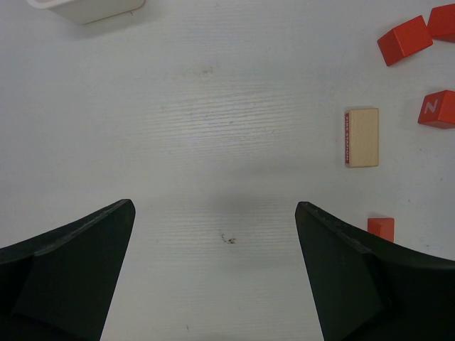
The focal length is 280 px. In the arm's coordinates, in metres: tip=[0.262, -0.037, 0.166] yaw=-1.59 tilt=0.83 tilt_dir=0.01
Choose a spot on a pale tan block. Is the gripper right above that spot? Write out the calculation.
Pale tan block: pixel (360, 121)
Where the gripper would land: (224, 183)
Gap right in the image ≈ 0.137 m
Gap up in the image ≈ 0.065 m
Image right, in the arm's axes = (cos(yaw), sin(yaw)) = (cos(-1.59), sin(-1.59)) = (-0.019, -1.000)
Image up, in the arm's axes = (-sin(yaw), cos(yaw)) = (1.000, -0.019)
Move = gap right × image right + gap up × image up = 0.137 × (-0.019, -1.000) + 0.065 × (1.000, -0.019) = (0.062, -0.138) m
New position = tip + move = (0.262, -0.037) + (0.062, -0.138) = (0.324, -0.175) m
Length of the move = √(0.062² + (-0.138)²) = 0.151 m
Lined up (within 0.02 m)? 0.151 ≥ 0.02, so no
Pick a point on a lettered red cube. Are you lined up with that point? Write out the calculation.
Lettered red cube: pixel (409, 38)
Where the gripper would land: (224, 183)
Gap right in the image ≈ 0.170 m
Gap up in the image ≈ 0.137 m
Image right, in the arm's axes = (cos(yaw), sin(yaw)) = (cos(-1.59), sin(-1.59)) = (-0.019, -1.000)
Image up, in the arm's axes = (-sin(yaw), cos(yaw)) = (1.000, -0.019)
Move = gap right × image right + gap up × image up = 0.170 × (-0.019, -1.000) + 0.137 × (1.000, -0.019) = (0.134, -0.173) m
New position = tip + move = (0.262, -0.037) + (0.134, -0.173) = (0.396, -0.210) m
Length of the move = √(0.134² + (-0.173)²) = 0.219 m
Lined up (within 0.02 m)? 0.219 ≥ 0.02, so no
